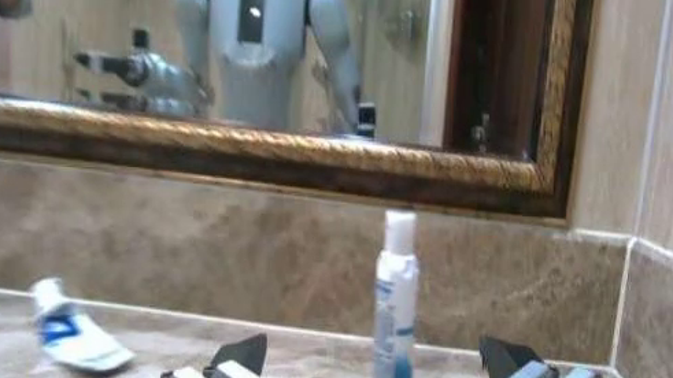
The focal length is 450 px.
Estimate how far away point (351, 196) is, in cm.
52.7
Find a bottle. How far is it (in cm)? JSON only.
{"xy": [391, 301], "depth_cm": 40.2}
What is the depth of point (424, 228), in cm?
52.8
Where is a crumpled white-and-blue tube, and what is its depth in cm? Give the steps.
Position in the image: (80, 336)
Endpoints: (49, 355), (88, 317)
Size in pixels = sqrt((88 - 49)^2 + (355 - 317)^2) = 54 px
True size ≈ 5.7 cm
Depth = focal length * true size / size in pixels = 450 * 5.7 / 54 = 47.5 cm
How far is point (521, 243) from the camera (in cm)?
52.6
